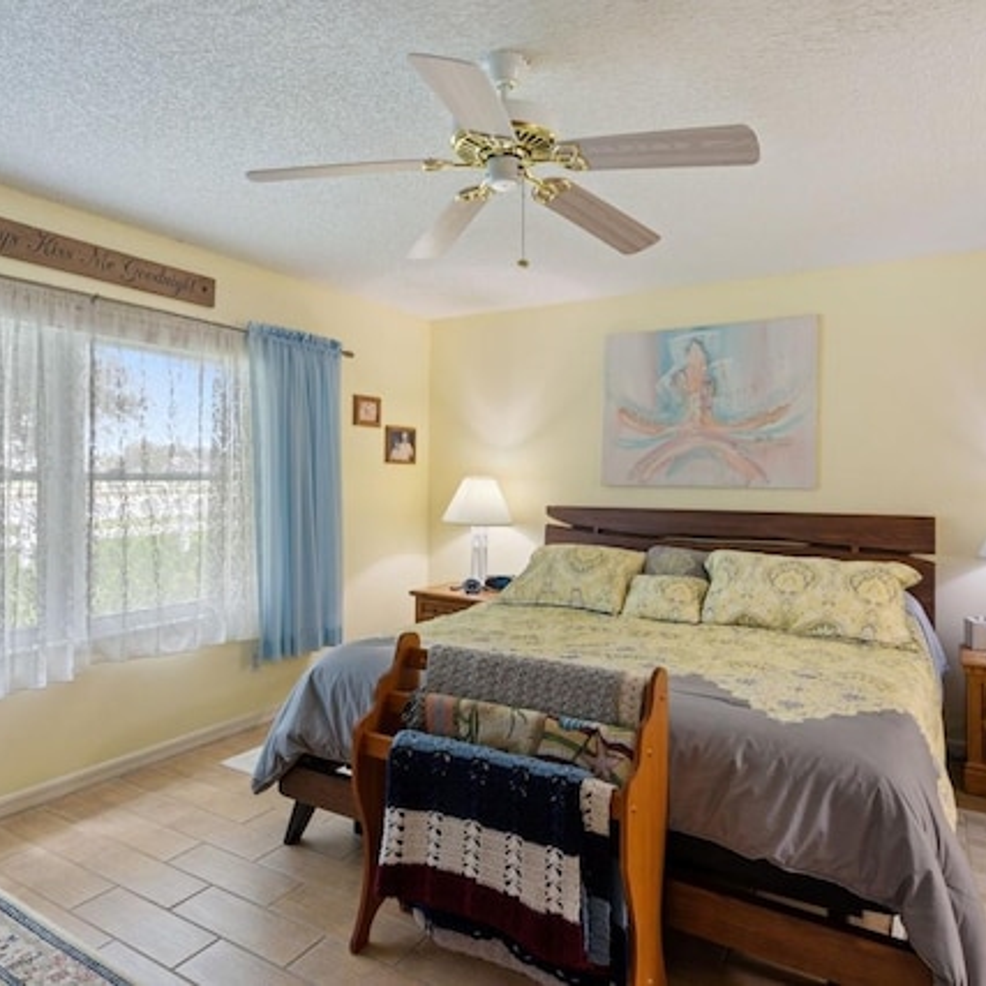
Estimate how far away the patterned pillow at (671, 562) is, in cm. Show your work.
Edge pixels: (644, 558), (704, 563)
Physical size ≈ 30.9 cm
Size in pixels = √((704 - 644)² + (563 - 558)²) = 60 px
Focal length ≈ 680 px
Distance from the camera = focal length · physical size / size in pixels = 680 · 30.9 / 60 = 350.2 cm
